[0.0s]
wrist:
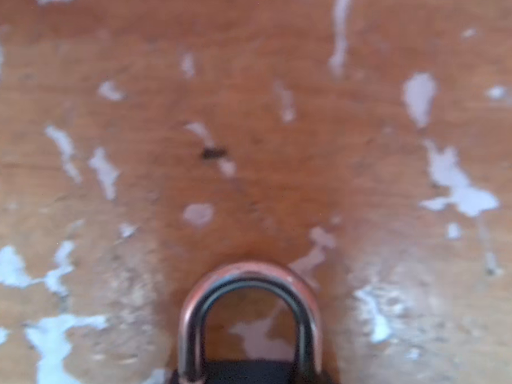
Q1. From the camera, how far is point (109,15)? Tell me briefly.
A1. The distance between the lens and point (109,15) is 7.4cm.

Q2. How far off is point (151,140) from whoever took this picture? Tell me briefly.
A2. Point (151,140) lies at roughly 8.0cm from the camera.

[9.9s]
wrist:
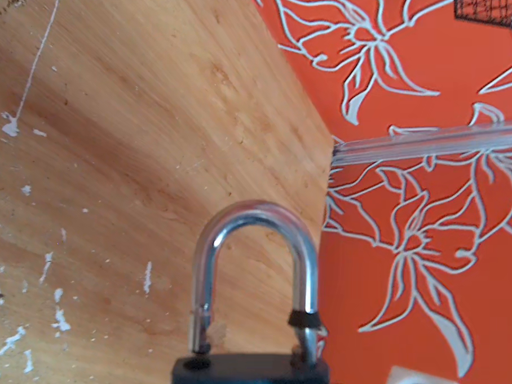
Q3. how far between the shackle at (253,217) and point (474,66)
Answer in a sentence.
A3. The 3D distance between the shackle at (253,217) and point (474,66) comes to 66.6cm.

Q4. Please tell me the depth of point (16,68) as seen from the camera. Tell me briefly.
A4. Point (16,68) is at a depth of 28.0cm.

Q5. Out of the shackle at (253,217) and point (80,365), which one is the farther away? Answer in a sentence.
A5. In this photo, of the shackle at (253,217) and point (80,365), the more distant one is point (80,365).

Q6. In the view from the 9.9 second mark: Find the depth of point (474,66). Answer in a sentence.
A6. By my estimate, point (474,66) is 62.4cm from the camera.

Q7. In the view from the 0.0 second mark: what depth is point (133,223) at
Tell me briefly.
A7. The distance from the camera to point (133,223) is 8.5cm.

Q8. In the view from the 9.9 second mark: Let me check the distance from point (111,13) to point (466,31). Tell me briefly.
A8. From point (111,13) to point (466,31) it is 50.7cm.

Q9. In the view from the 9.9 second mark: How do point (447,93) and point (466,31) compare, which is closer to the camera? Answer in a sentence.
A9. In the depth comparison of point (447,93) and point (466,31), the closer one is point (466,31).

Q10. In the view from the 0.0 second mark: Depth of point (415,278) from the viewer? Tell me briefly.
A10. Point (415,278) is at a depth of 8.8cm.

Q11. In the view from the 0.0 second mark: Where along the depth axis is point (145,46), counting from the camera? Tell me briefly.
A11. The image puts point (145,46) at a depth of 7.5cm.

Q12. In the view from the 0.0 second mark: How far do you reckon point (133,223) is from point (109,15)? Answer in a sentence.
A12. The vector from point (133,223) to point (109,15) has a length of 4.1cm.

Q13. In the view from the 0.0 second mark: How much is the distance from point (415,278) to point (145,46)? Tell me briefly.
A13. The distance from point (415,278) to point (145,46) is 7.6cm.

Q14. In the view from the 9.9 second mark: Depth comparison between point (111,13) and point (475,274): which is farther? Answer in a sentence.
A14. Of the pair point (111,13) and point (475,274), the one farther out is point (475,274).

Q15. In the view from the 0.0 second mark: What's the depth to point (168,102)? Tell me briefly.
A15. Point (168,102) has a depth from the camera of 7.8cm.

